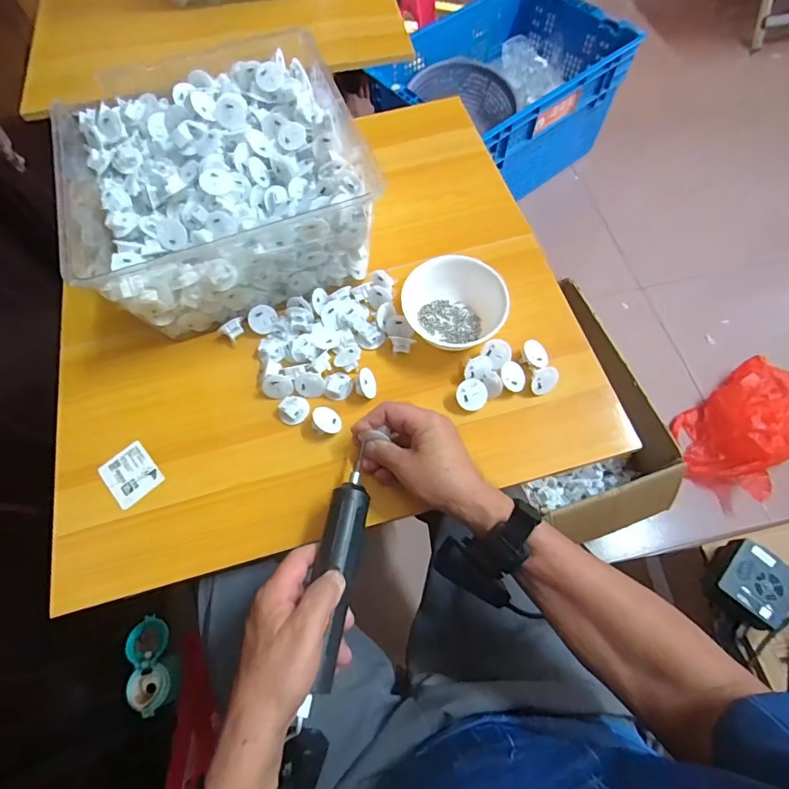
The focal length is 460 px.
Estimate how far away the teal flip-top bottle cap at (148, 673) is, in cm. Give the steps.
Endpoints: (148, 615), (148, 718)
True size: about 15.4 cm
Size in pixels = 718 - 615 = 103 px
Distance from the camera = focal length * true size / size in pixels = 460 * 15.4 / 103 = 68.8 cm
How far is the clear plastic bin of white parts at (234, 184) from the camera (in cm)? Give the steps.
Endpoints: (58, 236), (372, 156)
True size: about 38.4 cm
Size in pixels = sqrt((372 - 58)^2 + (236 - 156)^2) = 324 px
Distance from the camera = focal length * true size / size in pixels = 460 * 38.4 / 324 = 54.5 cm
